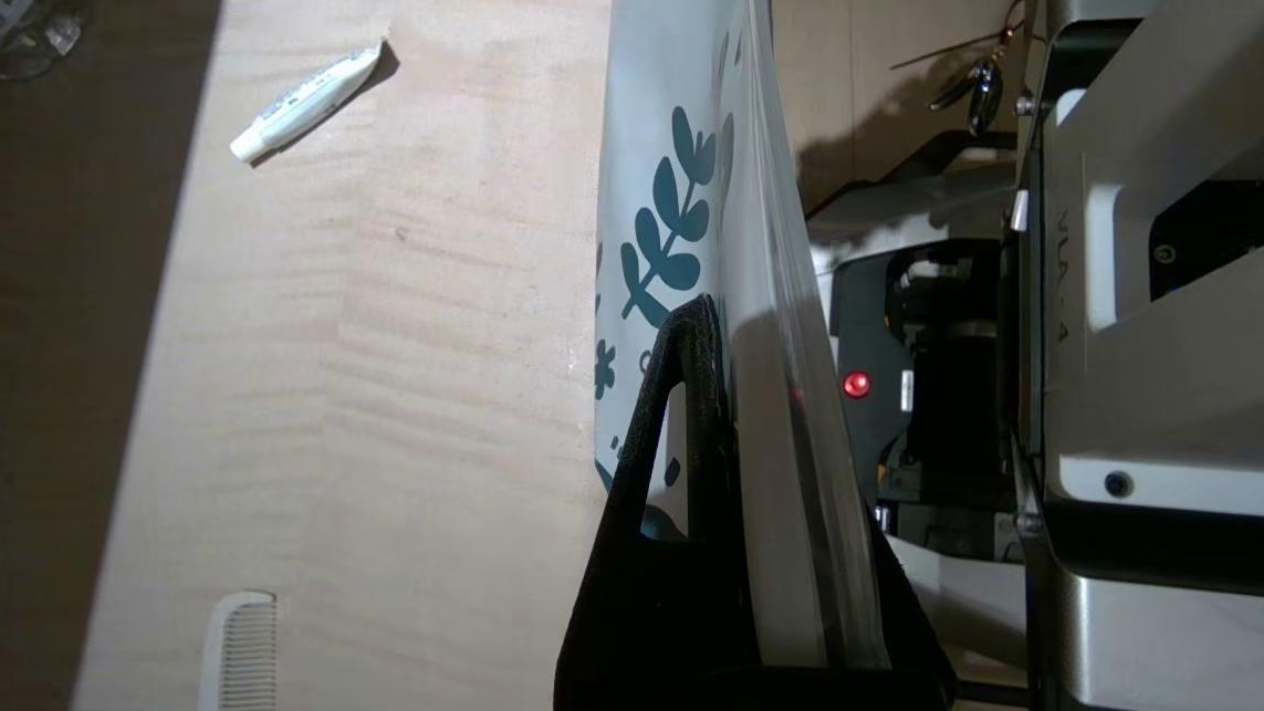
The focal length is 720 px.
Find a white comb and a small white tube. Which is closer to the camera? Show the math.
White comb: pixel (238, 650), depth: about 24.9 cm
Small white tube: pixel (312, 101), depth: about 27.5 cm
Compare the depths: 24.9 < 27.5
Closer: white comb
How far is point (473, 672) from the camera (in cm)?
24.1
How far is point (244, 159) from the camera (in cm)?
27.9
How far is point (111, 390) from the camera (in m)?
0.28
